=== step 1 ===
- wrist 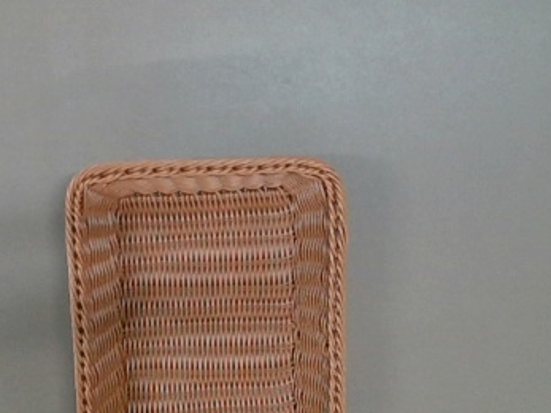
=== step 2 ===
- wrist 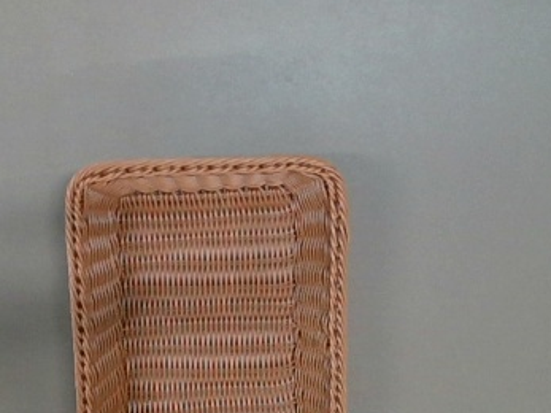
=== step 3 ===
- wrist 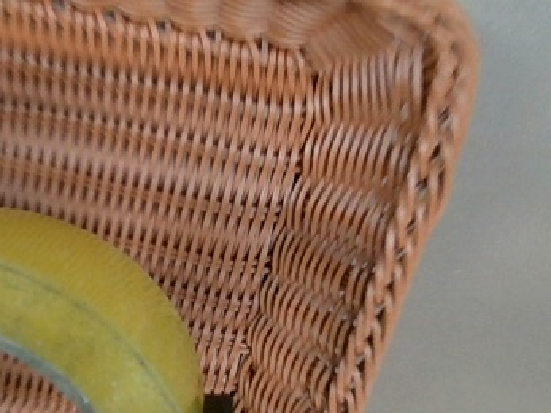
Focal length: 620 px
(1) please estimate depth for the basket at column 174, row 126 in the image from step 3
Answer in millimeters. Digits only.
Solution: 253
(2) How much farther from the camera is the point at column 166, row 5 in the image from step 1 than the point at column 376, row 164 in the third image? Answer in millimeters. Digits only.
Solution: 337
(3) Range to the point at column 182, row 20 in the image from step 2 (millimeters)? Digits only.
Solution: 564
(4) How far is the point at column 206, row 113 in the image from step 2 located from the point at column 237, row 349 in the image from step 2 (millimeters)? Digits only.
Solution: 235
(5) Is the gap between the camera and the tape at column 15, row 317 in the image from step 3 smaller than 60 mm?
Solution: No
